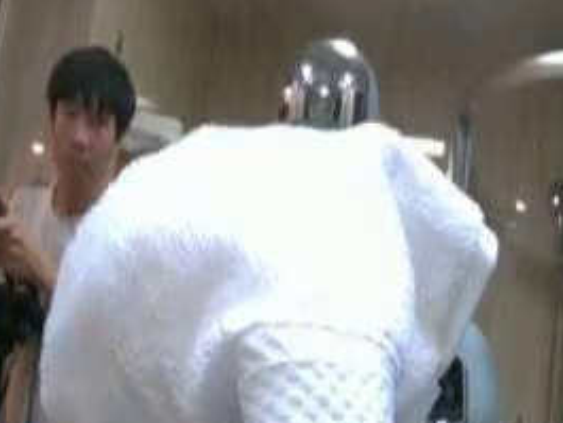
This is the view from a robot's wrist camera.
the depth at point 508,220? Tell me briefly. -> Point 508,220 has a depth from the camera of 261.6 cm.
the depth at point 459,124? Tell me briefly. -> Point 459,124 has a depth from the camera of 241.6 cm.
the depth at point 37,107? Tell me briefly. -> Point 37,107 has a depth from the camera of 194.9 cm.
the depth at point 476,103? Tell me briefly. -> Point 476,103 has a depth from the camera of 224.4 cm.
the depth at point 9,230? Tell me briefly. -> Point 9,230 has a depth from the camera of 127.4 cm.
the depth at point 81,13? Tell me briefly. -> Point 81,13 has a depth from the camera of 195.7 cm.
